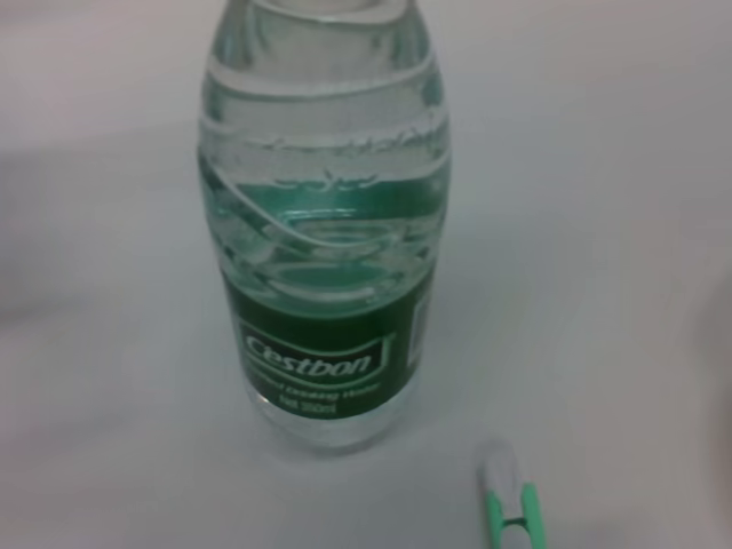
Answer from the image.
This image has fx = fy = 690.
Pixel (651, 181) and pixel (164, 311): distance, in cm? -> 21.7
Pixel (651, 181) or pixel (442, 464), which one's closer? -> pixel (442, 464)
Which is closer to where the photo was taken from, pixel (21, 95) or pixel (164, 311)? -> pixel (164, 311)
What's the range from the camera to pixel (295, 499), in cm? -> 21.8
